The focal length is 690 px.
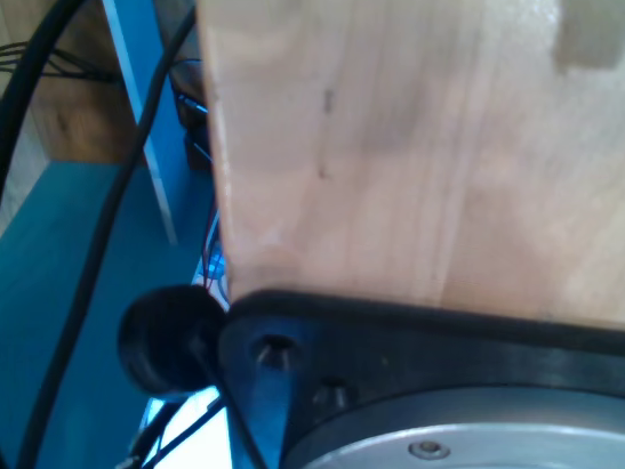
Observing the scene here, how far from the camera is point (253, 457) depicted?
0.167 metres

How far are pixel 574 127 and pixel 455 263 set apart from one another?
1.40 inches

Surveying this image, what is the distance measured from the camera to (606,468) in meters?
0.142

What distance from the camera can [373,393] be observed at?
0.151 metres

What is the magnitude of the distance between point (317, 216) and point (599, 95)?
52mm

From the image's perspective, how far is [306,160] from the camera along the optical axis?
121mm

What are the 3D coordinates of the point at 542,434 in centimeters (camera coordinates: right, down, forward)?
(4.5, 3.9, 13.6)

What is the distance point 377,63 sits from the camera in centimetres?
10.6

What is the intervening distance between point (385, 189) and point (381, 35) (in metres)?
0.029

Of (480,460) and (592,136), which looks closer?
(592,136)

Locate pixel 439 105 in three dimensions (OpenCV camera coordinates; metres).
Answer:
(0.020, -0.020, 0.109)

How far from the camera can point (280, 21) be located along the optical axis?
0.104 m

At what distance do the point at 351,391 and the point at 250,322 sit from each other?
3.0 centimetres

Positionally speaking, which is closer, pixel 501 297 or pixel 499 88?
pixel 499 88

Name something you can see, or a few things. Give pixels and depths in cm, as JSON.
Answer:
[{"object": "blurry wooden board", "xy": [448, 121], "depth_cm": 11.1}]

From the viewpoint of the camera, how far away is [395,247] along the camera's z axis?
0.433 ft

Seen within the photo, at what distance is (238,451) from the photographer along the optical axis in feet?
0.603
